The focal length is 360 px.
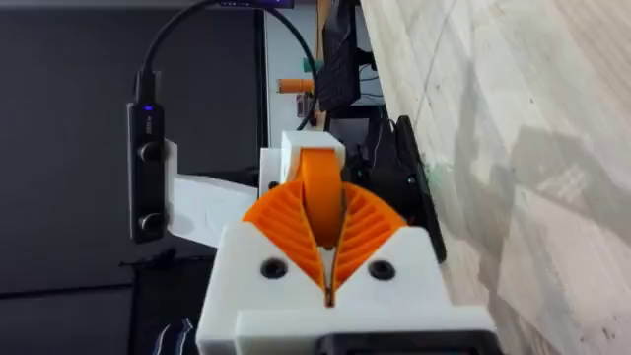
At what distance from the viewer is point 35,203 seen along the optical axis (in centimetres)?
241.6

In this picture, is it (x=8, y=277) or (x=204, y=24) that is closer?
(x=8, y=277)

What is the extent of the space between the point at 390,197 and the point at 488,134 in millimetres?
163

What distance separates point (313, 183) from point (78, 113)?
3138mm

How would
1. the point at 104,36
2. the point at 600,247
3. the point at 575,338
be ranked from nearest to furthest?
1. the point at 600,247
2. the point at 575,338
3. the point at 104,36

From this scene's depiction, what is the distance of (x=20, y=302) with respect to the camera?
219.3 cm

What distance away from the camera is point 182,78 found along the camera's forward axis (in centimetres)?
298.1

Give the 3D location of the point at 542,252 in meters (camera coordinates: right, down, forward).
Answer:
(0.155, 0.056, 0.250)

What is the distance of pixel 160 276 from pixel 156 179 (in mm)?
1948

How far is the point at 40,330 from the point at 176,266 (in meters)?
0.945

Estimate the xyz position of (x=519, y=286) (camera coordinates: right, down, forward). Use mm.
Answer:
(154, 88, 279)

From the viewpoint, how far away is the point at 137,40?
117.37 inches

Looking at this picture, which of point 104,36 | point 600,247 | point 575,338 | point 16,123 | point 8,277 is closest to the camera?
point 600,247

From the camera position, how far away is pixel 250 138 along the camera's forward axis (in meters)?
2.874

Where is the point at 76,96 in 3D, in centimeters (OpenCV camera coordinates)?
(-185.1, -58.2, 273.9)

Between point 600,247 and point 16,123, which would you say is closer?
point 600,247

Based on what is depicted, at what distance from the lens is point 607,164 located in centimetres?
19.7

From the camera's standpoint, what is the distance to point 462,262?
0.366 m

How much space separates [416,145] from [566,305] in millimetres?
271

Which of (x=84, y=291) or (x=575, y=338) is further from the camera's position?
(x=84, y=291)

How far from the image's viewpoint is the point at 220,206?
34.3 centimetres

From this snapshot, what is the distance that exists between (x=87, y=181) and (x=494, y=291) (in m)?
2.812

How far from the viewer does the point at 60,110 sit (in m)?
2.681
